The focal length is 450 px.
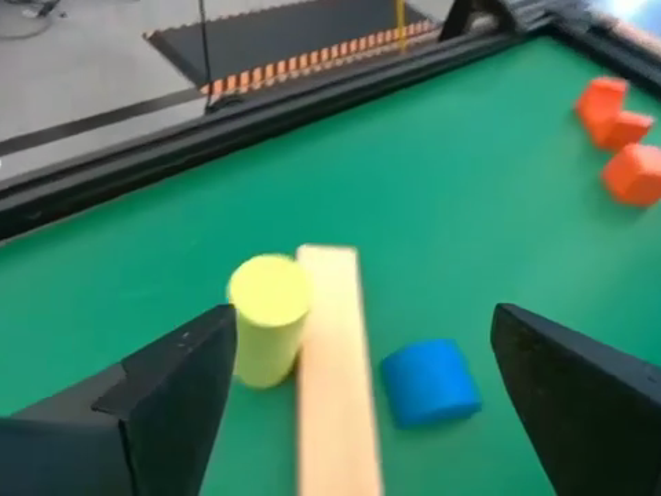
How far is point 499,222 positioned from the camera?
29.0 cm

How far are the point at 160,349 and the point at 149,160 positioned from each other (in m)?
0.190

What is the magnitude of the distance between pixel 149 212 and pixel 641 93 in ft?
1.588

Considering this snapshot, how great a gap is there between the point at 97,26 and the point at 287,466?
7.274ft

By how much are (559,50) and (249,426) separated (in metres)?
0.496

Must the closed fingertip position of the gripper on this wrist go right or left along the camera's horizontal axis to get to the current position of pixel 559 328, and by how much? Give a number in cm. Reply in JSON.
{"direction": "right", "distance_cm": 3.8}

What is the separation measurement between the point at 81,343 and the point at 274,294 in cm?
10.1

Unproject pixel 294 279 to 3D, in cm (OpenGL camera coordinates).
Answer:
(-1.3, -1.1, -15.6)

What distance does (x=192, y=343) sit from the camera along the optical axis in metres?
0.082

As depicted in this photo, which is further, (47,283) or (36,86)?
(36,86)

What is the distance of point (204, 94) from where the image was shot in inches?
67.98

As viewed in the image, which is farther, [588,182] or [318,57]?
[318,57]

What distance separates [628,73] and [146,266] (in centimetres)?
49.9

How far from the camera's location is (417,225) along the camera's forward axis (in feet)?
0.902

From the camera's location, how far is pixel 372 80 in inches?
13.27

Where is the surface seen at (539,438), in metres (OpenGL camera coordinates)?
(0.041, -0.038, -0.088)

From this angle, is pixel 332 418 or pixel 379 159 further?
pixel 379 159

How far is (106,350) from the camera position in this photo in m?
0.191

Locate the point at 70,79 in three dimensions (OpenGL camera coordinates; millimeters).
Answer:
(-971, 631, -1633)

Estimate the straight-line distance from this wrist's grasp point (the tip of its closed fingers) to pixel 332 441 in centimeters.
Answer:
8.0

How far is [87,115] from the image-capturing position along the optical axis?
1.531 m

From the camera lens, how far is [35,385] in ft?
0.581

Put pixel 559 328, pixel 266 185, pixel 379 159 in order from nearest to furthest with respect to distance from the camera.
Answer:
pixel 559 328 → pixel 266 185 → pixel 379 159

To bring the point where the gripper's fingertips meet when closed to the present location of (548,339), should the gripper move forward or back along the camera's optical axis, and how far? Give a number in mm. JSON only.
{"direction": "back", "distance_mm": 26}

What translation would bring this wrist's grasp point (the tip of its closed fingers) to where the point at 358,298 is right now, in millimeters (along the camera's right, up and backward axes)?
(5, -4, -100)

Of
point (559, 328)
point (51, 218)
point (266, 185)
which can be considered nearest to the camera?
point (559, 328)

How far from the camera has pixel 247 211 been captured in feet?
0.835
